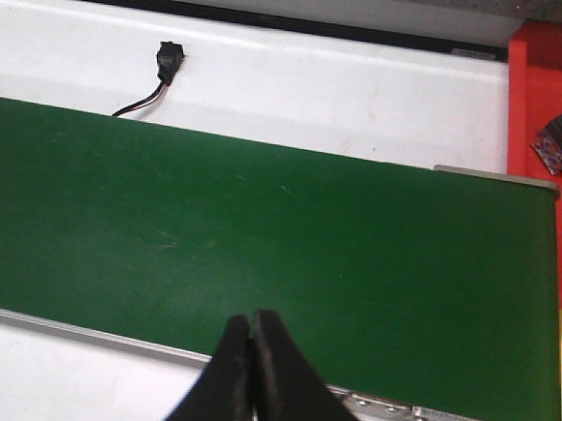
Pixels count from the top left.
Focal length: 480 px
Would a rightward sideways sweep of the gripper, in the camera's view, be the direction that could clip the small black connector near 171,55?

no

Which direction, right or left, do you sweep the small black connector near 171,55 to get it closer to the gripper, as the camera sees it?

right

